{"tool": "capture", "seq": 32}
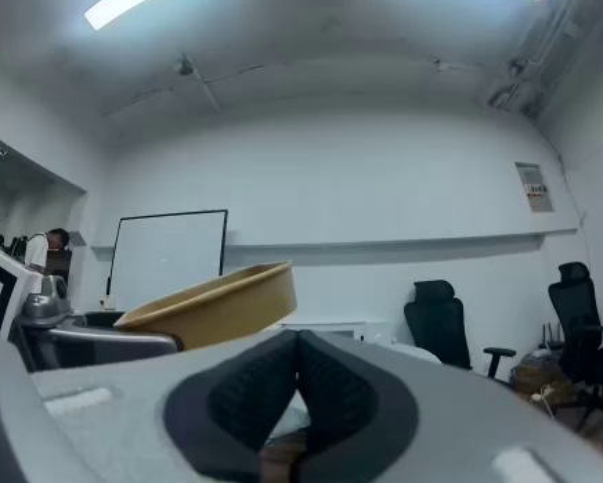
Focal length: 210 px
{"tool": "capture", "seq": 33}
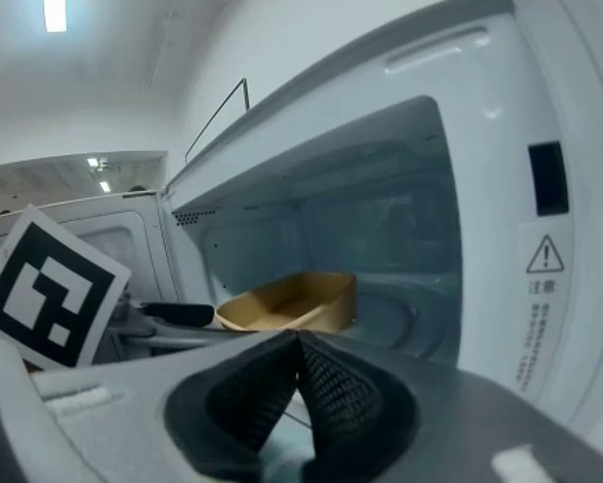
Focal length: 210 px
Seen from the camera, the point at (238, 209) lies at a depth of 0.33 m.
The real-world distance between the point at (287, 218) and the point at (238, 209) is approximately 0.12 m.
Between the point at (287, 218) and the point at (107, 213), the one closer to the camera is the point at (107, 213).
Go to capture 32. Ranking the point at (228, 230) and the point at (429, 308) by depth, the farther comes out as the point at (228, 230).
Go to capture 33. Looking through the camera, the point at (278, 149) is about 0.11 m away.
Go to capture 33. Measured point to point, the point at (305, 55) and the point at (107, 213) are 1.08 m apart.
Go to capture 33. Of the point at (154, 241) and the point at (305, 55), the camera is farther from the point at (305, 55).
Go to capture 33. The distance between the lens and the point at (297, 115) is 0.10 m.
